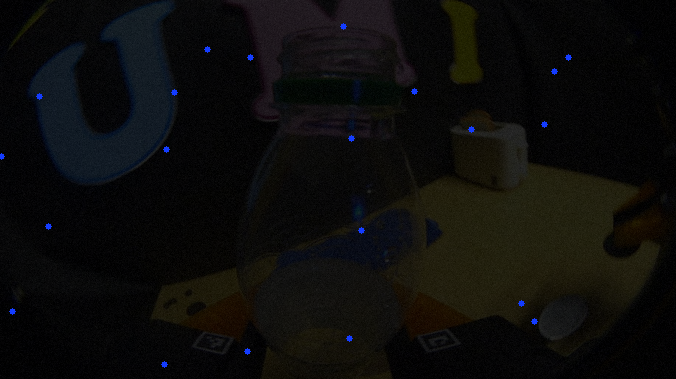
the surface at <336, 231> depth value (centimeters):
7.0
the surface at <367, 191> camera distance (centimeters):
7.0
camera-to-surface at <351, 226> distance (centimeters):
7.0
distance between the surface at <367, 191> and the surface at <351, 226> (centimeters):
1.3
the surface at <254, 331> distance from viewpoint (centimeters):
7.3
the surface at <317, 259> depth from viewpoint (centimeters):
7.0
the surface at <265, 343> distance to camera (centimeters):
7.4
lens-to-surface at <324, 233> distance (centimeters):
7.0
